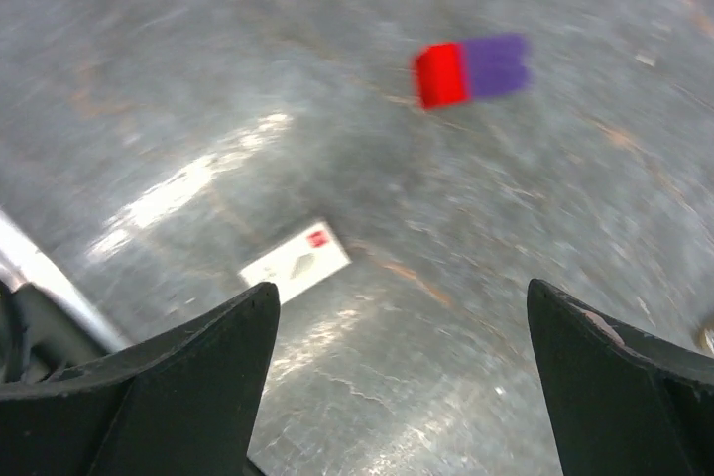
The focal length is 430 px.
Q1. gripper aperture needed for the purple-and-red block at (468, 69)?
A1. ~0.031 meters

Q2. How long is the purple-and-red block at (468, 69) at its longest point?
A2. ~0.062 meters

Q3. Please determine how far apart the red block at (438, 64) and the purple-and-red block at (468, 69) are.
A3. ~0.017 meters

